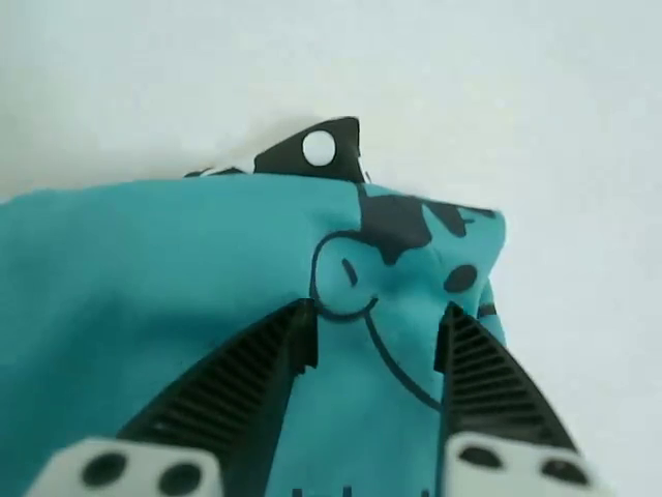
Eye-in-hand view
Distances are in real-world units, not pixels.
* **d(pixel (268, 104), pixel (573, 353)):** 15 centimeters
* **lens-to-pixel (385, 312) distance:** 15 centimeters
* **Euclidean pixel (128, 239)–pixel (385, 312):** 8 centimeters
